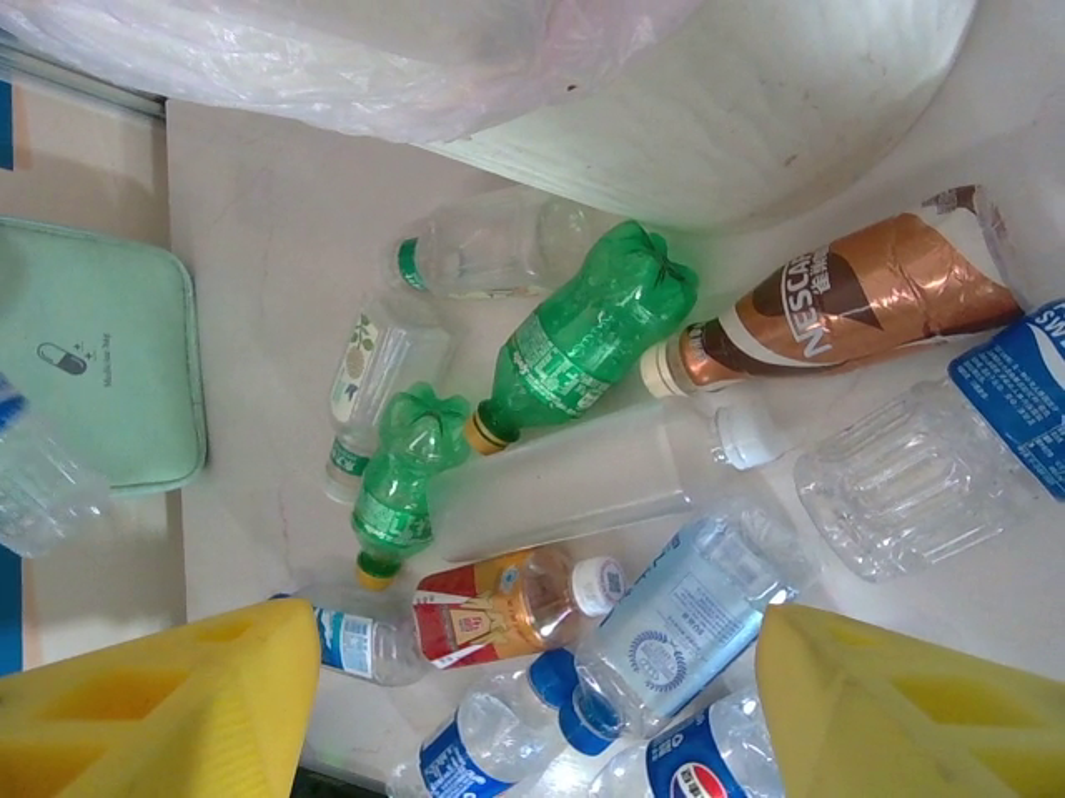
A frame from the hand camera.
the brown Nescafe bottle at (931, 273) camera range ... 237 mm
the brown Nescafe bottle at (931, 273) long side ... 147 mm
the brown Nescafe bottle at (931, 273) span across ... 49 mm
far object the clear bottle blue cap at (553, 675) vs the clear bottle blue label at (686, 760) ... the clear bottle blue cap
